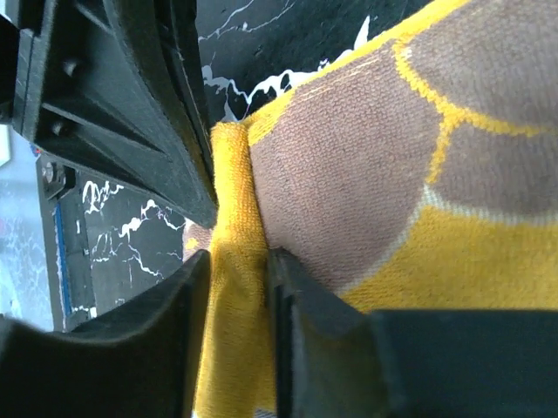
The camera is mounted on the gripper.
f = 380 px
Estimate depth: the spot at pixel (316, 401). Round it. 6 cm
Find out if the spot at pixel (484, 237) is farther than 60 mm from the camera Yes
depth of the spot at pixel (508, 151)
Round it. 9 cm
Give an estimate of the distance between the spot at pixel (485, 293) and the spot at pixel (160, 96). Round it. 11 cm
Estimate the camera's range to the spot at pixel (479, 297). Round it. 10 cm
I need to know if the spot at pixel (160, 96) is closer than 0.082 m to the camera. No
